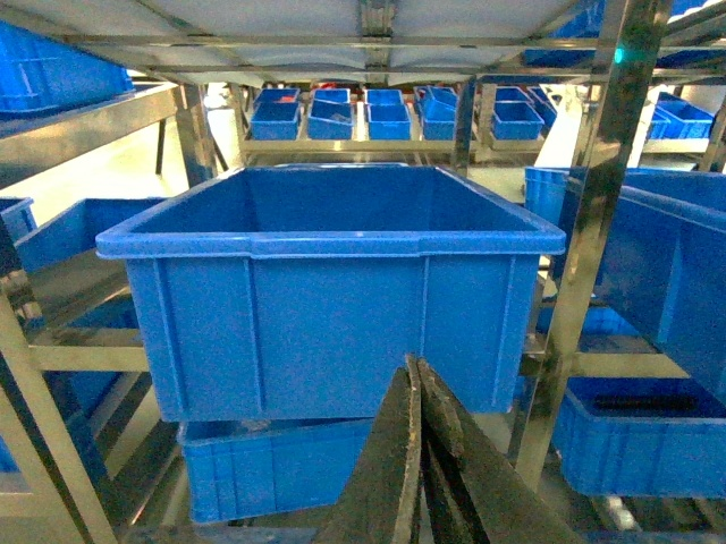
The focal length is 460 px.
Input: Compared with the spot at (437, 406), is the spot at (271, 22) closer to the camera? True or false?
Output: false
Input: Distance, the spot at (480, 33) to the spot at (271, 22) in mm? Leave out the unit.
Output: 251
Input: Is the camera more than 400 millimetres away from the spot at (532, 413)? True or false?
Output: true
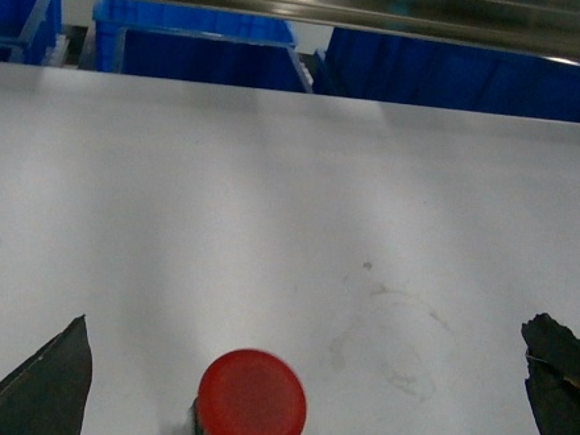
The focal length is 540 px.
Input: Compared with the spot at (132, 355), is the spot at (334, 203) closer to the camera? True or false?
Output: false
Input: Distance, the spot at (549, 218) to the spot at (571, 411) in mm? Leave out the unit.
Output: 358
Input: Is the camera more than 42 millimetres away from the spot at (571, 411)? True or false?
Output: true
